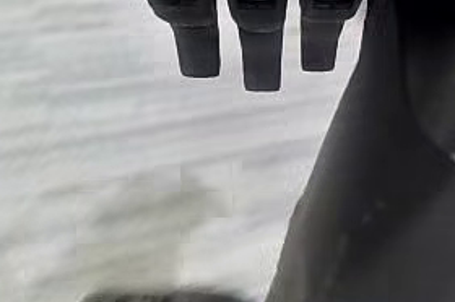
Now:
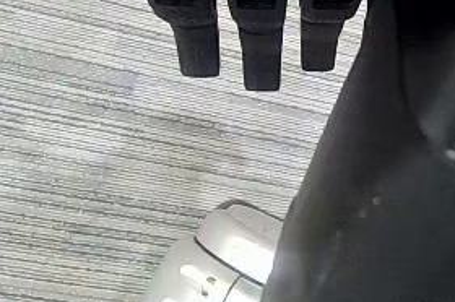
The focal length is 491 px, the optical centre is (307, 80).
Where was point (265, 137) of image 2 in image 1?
[109, 213]
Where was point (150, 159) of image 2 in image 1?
out of view
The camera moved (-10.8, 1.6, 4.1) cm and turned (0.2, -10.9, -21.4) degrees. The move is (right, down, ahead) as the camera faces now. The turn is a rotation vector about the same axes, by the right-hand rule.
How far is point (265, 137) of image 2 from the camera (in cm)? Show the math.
Match in image 1: (109, 213)
Lens distortion: small
Corrected for the turn = (109, 213) rotated by (-0.2, 10.9, 21.4) degrees = (177, 147)
Disparity in x = 177 − 265 = -88 px
Pixels from centre = 177 − 307 = -130 px
Depth = (focal length × move right − pixels from centre × move ahead) / disparity = (491 × (-10.8) − (-130) × 4.1) / (-88) = (-5302.8 − (-533)) / (-88) = -4769.8 / (-88) = 54.2 cm
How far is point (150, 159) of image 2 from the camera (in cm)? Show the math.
Match in image 1: out of view, so can't triangulate
Depth ≈ 51.5 cm
